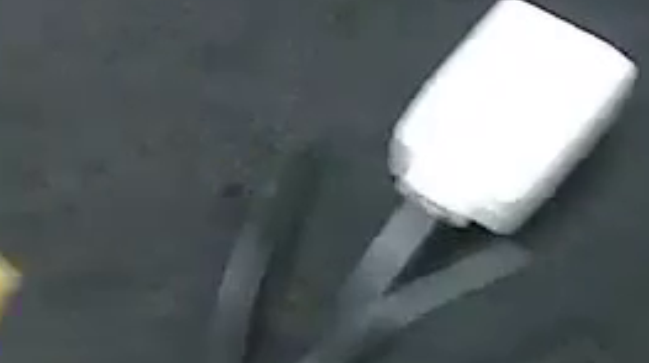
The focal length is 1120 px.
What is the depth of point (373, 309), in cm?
25.8
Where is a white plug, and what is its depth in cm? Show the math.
Location: (531, 90)
Opposite edges: (431, 211), (577, 28)
Apparent span = sqrt((577 - 431)^2 + (211 - 28)^2) = 234 px
Actual span: about 5.5 cm
Depth = focal length * actual span / apparent span = 1120 * 5.5 / 234 = 26.3 cm
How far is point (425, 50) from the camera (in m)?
0.290
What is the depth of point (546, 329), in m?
0.253
